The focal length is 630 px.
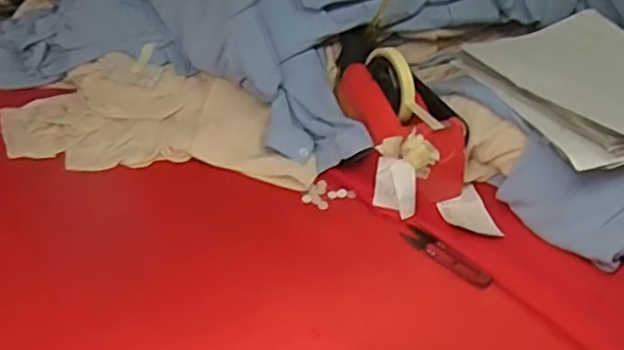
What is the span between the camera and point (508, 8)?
89.4 cm

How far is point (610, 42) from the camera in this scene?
788mm

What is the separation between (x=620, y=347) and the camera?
1.754 ft

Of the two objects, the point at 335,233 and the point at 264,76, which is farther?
the point at 264,76

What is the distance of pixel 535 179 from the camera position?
0.65 metres

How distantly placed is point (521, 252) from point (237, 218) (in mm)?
289

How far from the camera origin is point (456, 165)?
0.68 m

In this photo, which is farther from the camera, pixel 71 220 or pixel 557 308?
pixel 71 220

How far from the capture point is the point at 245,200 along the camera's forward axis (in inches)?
27.06

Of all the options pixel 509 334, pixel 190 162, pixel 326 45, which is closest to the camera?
pixel 509 334

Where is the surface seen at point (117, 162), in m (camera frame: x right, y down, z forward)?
(-0.222, -0.014, 0.725)

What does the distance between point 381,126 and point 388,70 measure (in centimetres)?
6.6

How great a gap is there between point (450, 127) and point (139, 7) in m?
0.44

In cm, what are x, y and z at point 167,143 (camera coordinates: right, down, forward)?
(-16.9, -3.6, 74.2)

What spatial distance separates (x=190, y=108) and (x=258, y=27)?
0.419ft

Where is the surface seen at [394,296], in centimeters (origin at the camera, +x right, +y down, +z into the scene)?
(7.6, 11.3, 58.9)

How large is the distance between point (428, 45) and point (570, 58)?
186 millimetres

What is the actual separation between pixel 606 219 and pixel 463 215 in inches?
5.49

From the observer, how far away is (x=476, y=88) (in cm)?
73.6

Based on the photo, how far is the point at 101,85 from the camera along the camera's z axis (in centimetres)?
80.3

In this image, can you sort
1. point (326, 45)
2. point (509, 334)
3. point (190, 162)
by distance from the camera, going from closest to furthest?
point (509, 334)
point (190, 162)
point (326, 45)

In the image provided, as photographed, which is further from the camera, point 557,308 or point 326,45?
point 326,45

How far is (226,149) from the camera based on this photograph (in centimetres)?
73.8
